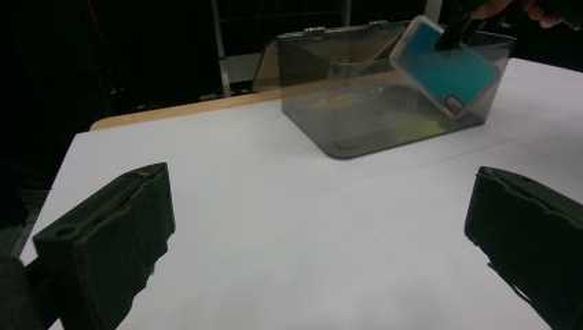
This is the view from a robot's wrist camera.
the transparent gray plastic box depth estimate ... 27.0 centimetres
